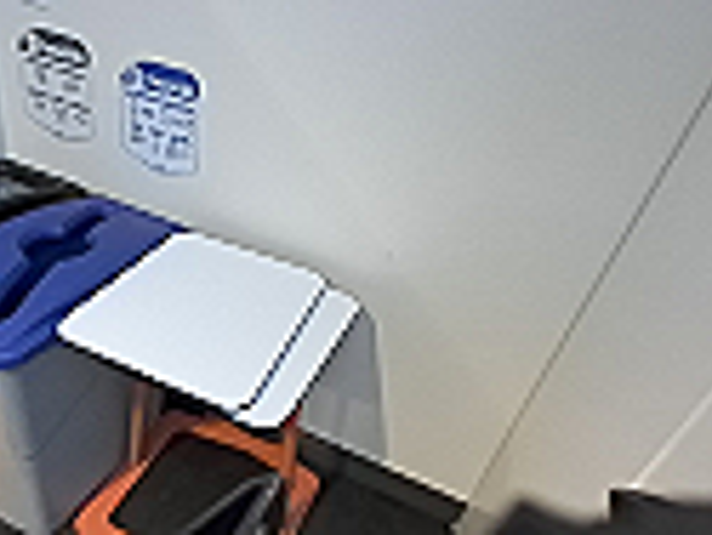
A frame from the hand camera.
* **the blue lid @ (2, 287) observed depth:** 928 millimeters
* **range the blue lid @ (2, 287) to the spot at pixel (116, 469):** 606 millimeters
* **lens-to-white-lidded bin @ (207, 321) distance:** 971 millimeters
